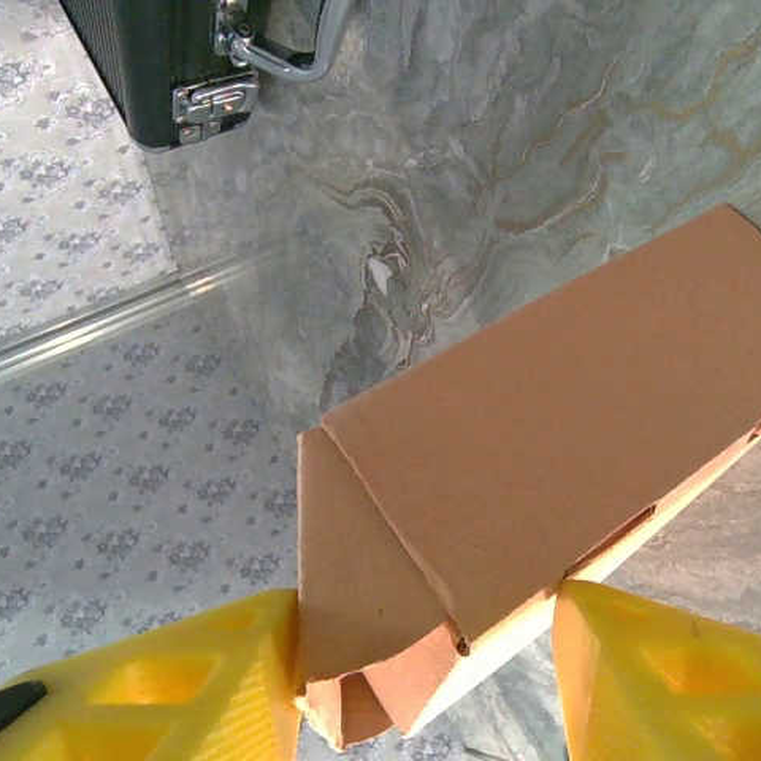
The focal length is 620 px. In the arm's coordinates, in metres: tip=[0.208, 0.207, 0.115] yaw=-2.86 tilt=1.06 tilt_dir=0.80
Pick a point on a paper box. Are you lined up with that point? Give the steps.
Paper box: at (516, 463)
Where the gripper would land if lowered vertically: (432, 615)
Error right in the image ≈ -0.008 m, after correcting for the viewing angle (in raw pixels, the point is right of the landing spot)
Error up in the image ≈ 0.014 m
Image right, in the arm's axes = (cos(yaw), sin(yaw)) = (cos(-2.86), sin(-2.86)) = (-0.961, -0.278)
Image up, in the arm's axes = (-sin(yaw), cos(yaw)) = (0.278, -0.961)
Move = error right × image right + error up × image up = -0.008 × (-0.961, -0.278) + 0.014 × (0.278, -0.961) = (0.012, -0.011) m
Goal = tip + move = (0.208, 0.207) + (0.012, -0.011) = (0.220, 0.196) m
Length of the move = √(0.012² + (-0.011)²) = 0.016 m
Lined up (within 0.02 m)? 0.016 < 0.02, so yes
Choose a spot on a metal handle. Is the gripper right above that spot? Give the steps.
Metal handle: at (287, 64)
Where the gripper would land if lowered vertically: (432, 615)
Error right in the image ≈ -0.213 m
Error up in the image ≈ -0.013 m, after correcting for the viewing angle (in raw pixels, the point is above the landing spot)
Image right, in the arm's axes = (cos(yaw), sin(yaw)) = (cos(-2.86), sin(-2.86)) = (-0.961, -0.278)
Image up, in the arm's axes = (-sin(yaw), cos(yaw)) = (0.278, -0.961)
Move = error right × image right + error up × image up = -0.213 × (-0.961, -0.278) + (-0.013) × (0.278, -0.961) = (0.201, 0.072) m
Goal = tip + move = (0.208, 0.207) + (0.201, 0.072) = (0.409, 0.279) m
Length of the move = √(0.201² + 0.072²) = 0.214 m
Lined up (within 0.02 m)? 0.214 ≥ 0.02, so no
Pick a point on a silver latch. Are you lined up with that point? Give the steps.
Silver latch: at (203, 103)
Where the gripper would land if lowered vertically: (432, 615)
Error right in the image ≈ -0.255 m
Error up in the image ≈ -0.040 m, after correcting for the viewing angle (in raw pixels, the point is above the landing spot)
Image right, in the arm's axes = (cos(yaw), sin(yaw)) = (cos(-2.86), sin(-2.86)) = (-0.961, -0.278)
Image up, in the arm's axes = (-sin(yaw), cos(yaw)) = (0.278, -0.961)
Move = error right × image right + error up × image up = -0.255 × (-0.961, -0.278) + (-0.040) × (0.278, -0.961) = (0.234, 0.109) m
Goal = tip + move = (0.208, 0.207) + (0.234, 0.109) = (0.442, 0.316) m
Length of the move = √(0.234² + 0.109²) = 0.258 m
Lined up (within 0.02 m)? 0.258 ≥ 0.02, so no
